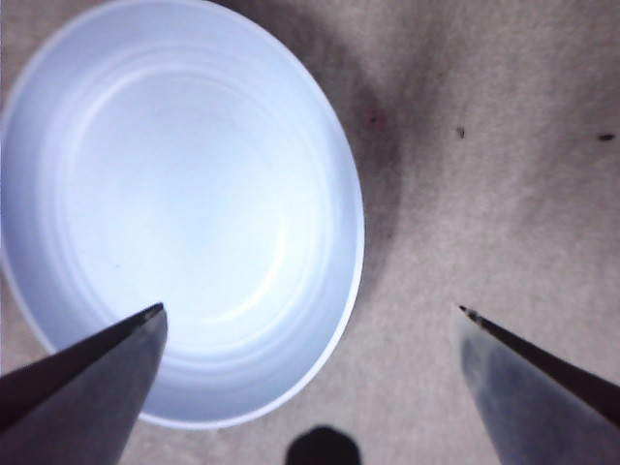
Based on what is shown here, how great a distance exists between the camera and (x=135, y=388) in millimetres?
110

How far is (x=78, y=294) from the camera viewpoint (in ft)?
0.848

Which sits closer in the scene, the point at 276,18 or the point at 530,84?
the point at 530,84

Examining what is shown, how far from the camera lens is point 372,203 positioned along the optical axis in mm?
199

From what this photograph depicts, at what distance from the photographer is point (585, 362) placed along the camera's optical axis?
18.4 centimetres

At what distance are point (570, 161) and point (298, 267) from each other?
12.5 centimetres

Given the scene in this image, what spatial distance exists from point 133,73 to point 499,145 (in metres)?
0.180

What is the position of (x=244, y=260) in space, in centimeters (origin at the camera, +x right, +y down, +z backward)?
(-3.7, 1.5, -22.2)

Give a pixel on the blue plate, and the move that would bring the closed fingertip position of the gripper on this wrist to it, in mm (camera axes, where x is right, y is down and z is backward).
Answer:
(184,203), offset (-69, -40, -93)

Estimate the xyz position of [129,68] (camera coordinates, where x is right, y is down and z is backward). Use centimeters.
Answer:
(-9.6, -8.3, -22.4)

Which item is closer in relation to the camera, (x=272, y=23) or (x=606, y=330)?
(x=606, y=330)

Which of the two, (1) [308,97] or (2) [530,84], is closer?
(2) [530,84]

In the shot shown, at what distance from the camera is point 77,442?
89 millimetres

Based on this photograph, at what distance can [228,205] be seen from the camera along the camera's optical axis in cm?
22.0

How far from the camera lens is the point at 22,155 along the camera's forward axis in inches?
9.59

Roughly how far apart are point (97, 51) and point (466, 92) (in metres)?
0.185

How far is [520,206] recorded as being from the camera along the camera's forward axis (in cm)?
18.1

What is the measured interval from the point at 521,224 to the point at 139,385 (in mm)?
154
